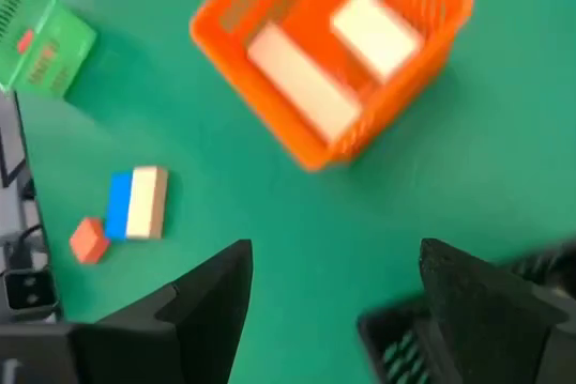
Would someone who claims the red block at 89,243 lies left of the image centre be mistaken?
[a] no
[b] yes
[a]
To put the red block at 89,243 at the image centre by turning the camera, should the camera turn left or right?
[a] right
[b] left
[b]
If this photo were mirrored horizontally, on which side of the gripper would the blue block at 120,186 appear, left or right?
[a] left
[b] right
[b]
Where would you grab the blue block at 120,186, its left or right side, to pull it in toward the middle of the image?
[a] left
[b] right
[b]
